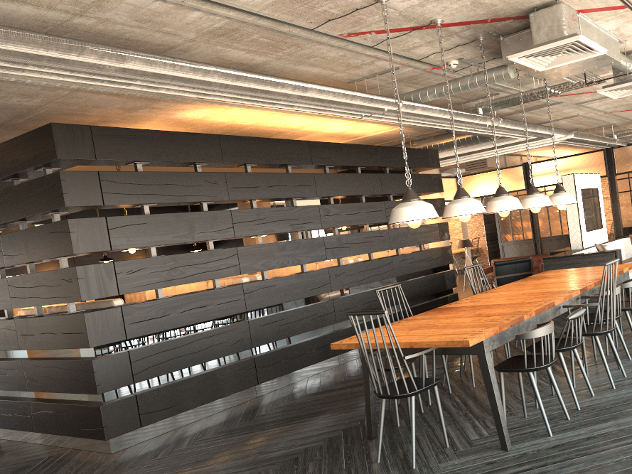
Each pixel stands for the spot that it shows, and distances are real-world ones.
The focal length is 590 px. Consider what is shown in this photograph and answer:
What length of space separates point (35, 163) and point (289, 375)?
3100mm

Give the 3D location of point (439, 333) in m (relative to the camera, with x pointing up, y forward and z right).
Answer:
(-0.64, 3.84, 0.80)

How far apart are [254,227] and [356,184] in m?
1.74

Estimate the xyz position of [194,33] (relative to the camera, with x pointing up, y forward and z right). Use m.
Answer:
(1.45, 4.70, -0.82)

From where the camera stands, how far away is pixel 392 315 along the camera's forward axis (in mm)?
5334

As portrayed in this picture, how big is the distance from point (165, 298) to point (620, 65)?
4941mm

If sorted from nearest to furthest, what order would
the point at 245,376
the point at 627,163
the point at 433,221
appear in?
the point at 245,376 → the point at 627,163 → the point at 433,221

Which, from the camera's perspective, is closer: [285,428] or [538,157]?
[285,428]

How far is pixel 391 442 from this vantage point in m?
4.27

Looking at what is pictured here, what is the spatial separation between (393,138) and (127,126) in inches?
161

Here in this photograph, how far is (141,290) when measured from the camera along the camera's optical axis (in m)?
5.87

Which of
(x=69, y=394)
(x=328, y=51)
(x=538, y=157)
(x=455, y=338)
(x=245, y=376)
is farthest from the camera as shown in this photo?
(x=538, y=157)

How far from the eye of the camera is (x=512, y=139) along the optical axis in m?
8.99

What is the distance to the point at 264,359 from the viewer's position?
664 cm

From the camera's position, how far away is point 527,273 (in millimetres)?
9895

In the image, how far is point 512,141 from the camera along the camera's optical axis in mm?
9017

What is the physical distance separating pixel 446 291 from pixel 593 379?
15.0ft

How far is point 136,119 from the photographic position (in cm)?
723

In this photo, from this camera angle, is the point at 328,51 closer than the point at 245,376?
Yes

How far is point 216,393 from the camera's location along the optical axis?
6221 mm

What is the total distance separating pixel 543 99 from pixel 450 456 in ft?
19.1

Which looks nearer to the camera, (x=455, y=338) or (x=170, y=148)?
(x=455, y=338)

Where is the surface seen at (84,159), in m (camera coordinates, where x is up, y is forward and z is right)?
(0.63, 5.70, -1.82)
